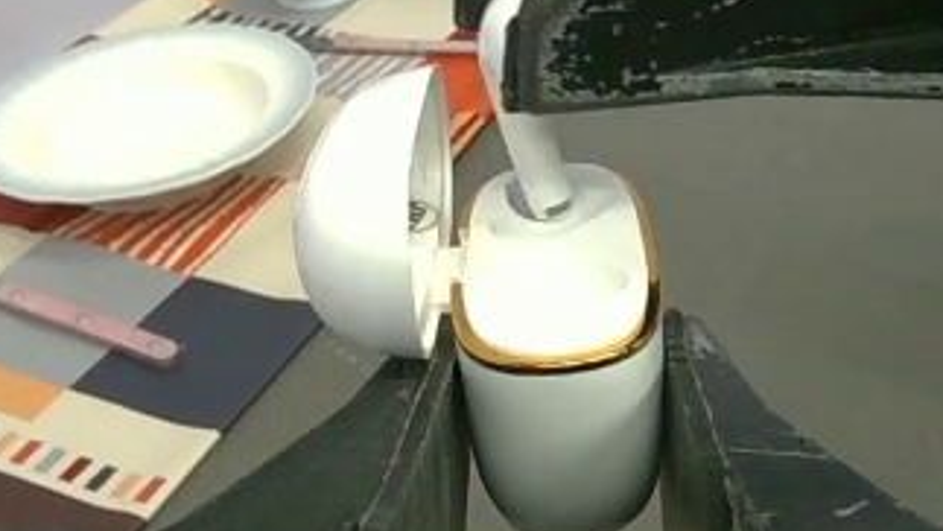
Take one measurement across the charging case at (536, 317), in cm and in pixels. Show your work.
Real size ≈ 5.2 cm
Edges: (340, 108), (657, 446)
Apparent size = √((657 - 340)² + (446 - 108)²) = 463 px
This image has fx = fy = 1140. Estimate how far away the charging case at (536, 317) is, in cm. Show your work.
Depth = focal length · real size / apparent size = 1140 · 5.2 / 463 = 12.8 cm
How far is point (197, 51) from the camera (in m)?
0.75
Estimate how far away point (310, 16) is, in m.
0.86
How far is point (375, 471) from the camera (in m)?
0.09
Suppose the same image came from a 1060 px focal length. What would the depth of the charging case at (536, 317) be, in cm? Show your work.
Depth = focal length · real size / apparent size = 1060 · 5.2 / 463 = 11.9 cm
